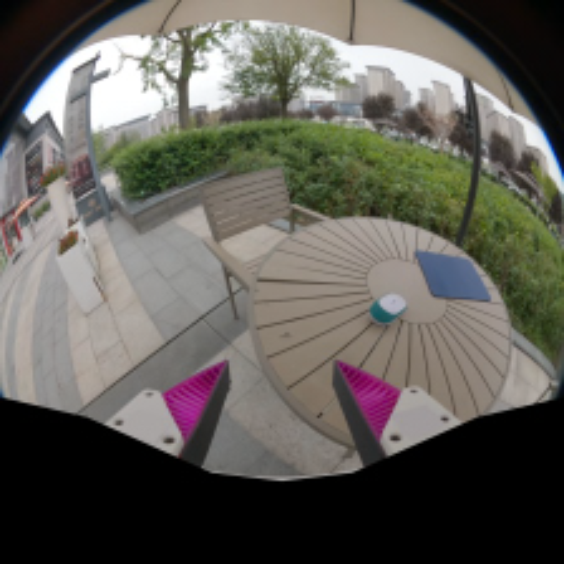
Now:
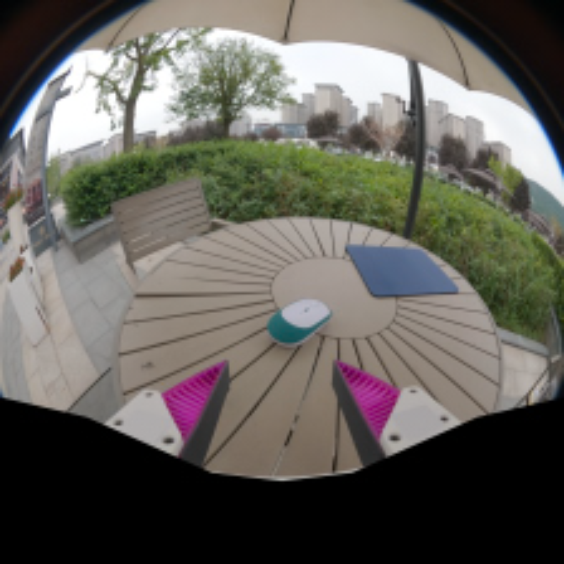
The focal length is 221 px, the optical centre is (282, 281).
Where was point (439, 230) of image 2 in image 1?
[487, 235]
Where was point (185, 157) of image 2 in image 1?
[246, 135]
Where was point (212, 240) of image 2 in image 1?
[313, 235]
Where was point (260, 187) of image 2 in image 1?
[326, 172]
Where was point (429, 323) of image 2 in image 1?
[466, 321]
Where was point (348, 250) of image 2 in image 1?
[417, 255]
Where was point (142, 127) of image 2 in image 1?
[193, 102]
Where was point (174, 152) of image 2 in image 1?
[236, 130]
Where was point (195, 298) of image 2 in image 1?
[311, 285]
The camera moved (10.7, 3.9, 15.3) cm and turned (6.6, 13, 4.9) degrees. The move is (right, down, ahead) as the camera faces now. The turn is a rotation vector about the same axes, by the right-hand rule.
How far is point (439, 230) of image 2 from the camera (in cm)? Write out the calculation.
In image 1: (487, 235)
Lens distortion: too large to triangulate
Depth ≈ 143.8 cm
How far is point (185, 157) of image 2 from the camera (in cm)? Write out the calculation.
In image 1: (246, 135)
Lens distortion: too large to triangulate
Depth ≈ 298.7 cm
